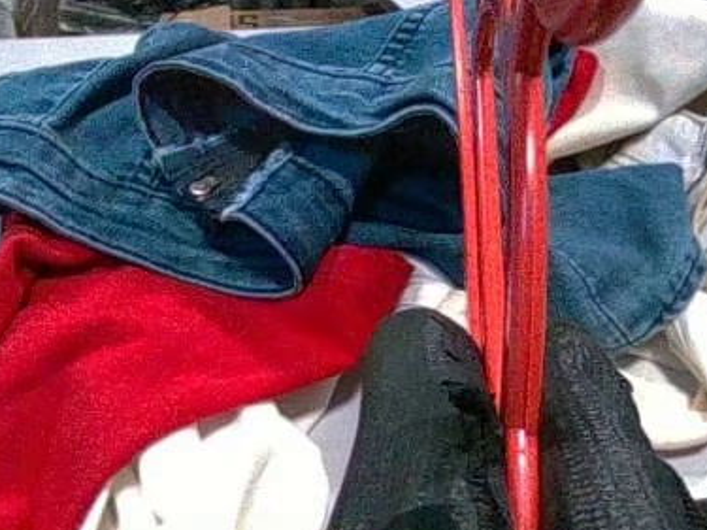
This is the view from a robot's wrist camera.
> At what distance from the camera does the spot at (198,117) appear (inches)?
11.6 in
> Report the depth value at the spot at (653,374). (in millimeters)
267 mm
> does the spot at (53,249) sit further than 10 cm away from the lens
Yes
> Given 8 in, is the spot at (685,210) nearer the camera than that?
No
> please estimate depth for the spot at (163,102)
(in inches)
11.5 in
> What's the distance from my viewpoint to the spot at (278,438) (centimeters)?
22.3 cm
